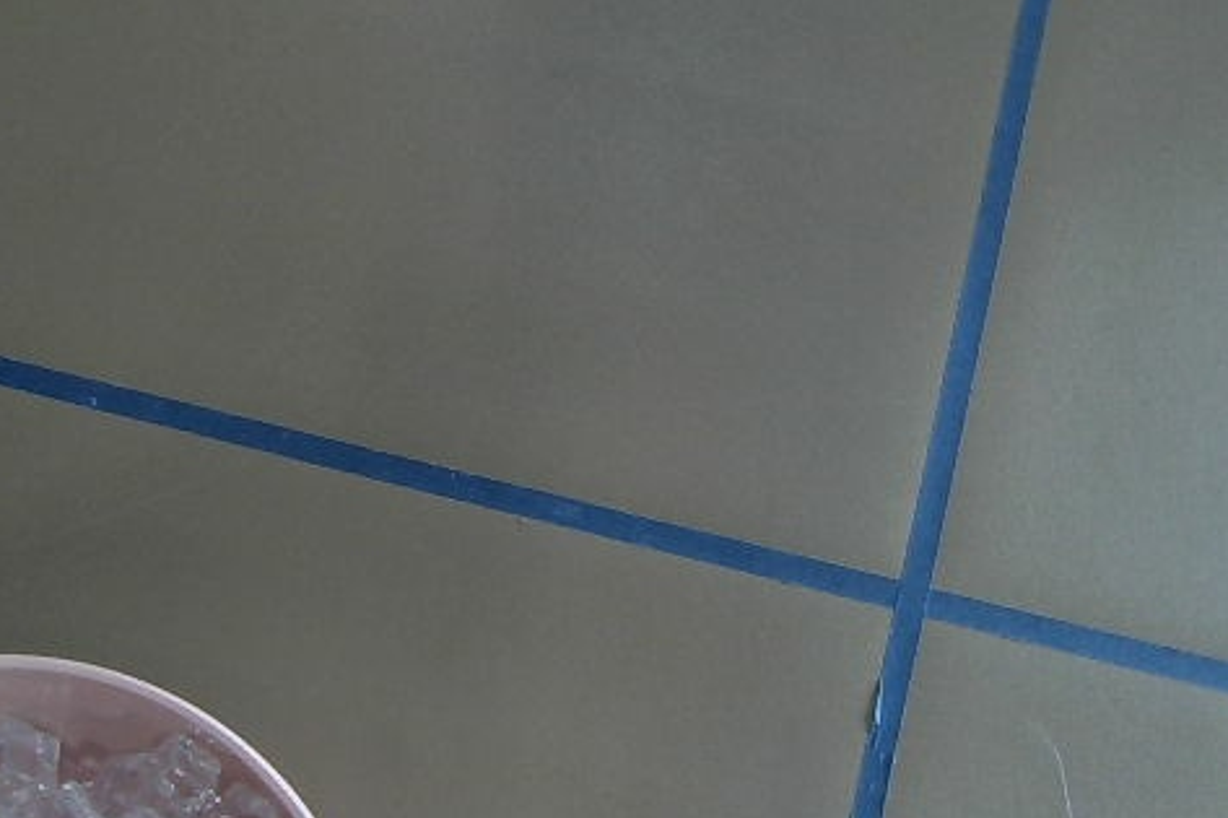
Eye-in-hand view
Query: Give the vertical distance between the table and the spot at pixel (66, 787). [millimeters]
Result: about 37 millimeters
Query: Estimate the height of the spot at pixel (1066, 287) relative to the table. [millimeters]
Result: about 0 millimeters
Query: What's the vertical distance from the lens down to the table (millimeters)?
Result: about 409 millimeters
